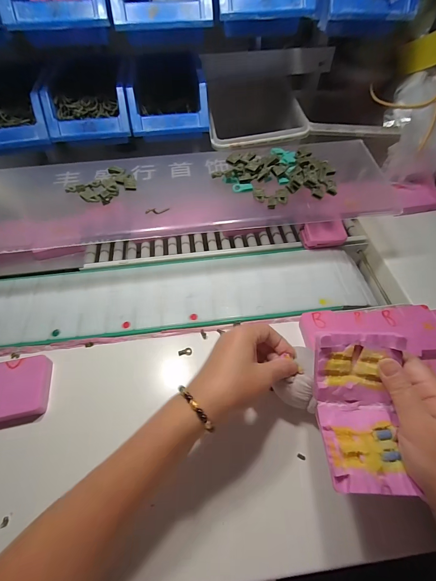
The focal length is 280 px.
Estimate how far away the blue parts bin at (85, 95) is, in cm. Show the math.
Endpoints: (40, 100), (126, 100)
True size ≈ 14.2 cm
Apparent size = 126 - 40 = 86 px
Distance = focal length × true size / apparent size = 280 × 14.2 / 86 = 46.2 cm
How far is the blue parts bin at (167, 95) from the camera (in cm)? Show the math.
Endpoints: (168, 53), (168, 137)
True size ≈ 14.0 cm
Apparent size = 137 - 53 = 84 px
Distance = focal length × true size / apparent size = 280 × 14.0 / 84 = 46.7 cm
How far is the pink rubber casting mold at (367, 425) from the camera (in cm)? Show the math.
Endpoints: (356, 334), (372, 494)
True size ≈ 13.8 cm
Apparent size = √((372 - 356)² + (494 - 334)²) = 161 px
Distance = focal length × true size / apparent size = 280 × 13.8 / 161 = 24.0 cm
